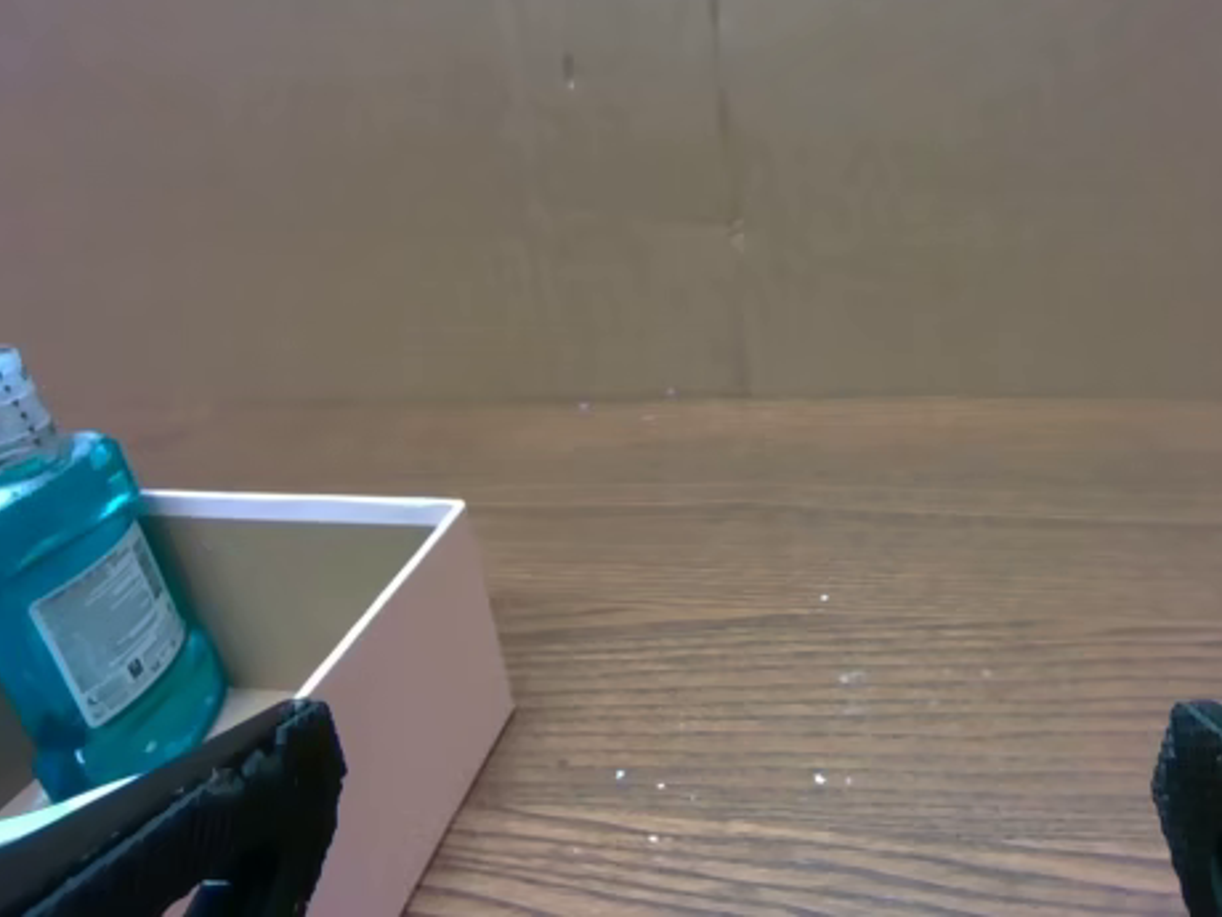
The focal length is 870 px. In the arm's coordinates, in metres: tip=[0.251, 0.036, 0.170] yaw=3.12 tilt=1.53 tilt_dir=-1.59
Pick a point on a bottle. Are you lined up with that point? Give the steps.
Bottle: pixel (54, 599)
Spot straight below the gripper: below the picture
Offset right in the picture ~ -0.242 m
Offset up in the picture ~ 0.167 m
Picture right, in the arm's axes = (cos(yaw), sin(yaw)) = (cos(3.12), sin(3.12)) = (-1.000, 0.022)
Picture up, in the arm's axes = (-sin(yaw), cos(yaw)) = (-0.022, -1.000)
Move = offset right * picture right + offset up * picture up = -0.242 * (-1.000, 0.022) + 0.167 * (-0.022, -1.000) = (0.238, -0.172) m
New position = tip + move = (0.251, 0.036) + (0.238, -0.172) = (0.489, -0.136) m
Length of the move = sqrt(0.238**2 + (-0.172)**2) = 0.294 m
Lined up (within 0.02 m)? 0.294 >= 0.02, so no
